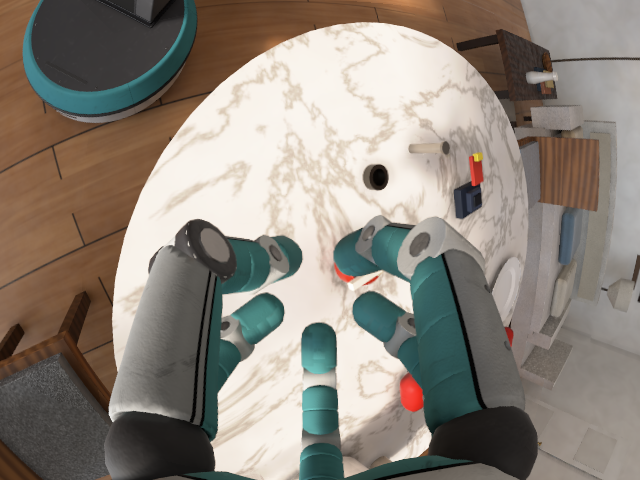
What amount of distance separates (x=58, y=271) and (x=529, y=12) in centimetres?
487.3

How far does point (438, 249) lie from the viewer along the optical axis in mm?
67

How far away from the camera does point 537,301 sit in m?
2.340

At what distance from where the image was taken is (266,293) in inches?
5.56

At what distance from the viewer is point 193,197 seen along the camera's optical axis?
0.385 metres

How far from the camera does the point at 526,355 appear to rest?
281.6 centimetres

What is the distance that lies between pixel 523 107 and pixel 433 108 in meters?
2.905

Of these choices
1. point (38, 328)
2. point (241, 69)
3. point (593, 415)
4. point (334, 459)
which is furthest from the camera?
point (593, 415)

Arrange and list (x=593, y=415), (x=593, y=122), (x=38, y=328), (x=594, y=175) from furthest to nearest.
(x=593, y=415)
(x=593, y=122)
(x=594, y=175)
(x=38, y=328)

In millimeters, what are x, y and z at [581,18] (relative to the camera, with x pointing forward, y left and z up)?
(1883, -2997, 2539)

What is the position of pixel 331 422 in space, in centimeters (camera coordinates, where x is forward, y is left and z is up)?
(12.4, -0.5, -8.5)

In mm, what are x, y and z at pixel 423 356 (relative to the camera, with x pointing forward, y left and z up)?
(53, -20, -22)

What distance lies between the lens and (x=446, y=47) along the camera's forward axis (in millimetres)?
603

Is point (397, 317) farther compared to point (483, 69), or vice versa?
point (483, 69)

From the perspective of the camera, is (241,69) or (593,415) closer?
(241,69)

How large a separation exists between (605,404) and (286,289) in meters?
4.412

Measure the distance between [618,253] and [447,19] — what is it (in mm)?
3541

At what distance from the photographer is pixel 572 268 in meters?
2.393

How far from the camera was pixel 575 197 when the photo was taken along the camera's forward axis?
1557 millimetres

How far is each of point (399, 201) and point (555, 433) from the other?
12.313 ft

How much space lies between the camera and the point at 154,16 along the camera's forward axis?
62.6cm

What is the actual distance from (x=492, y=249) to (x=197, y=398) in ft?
3.321

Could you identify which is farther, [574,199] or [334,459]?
[574,199]
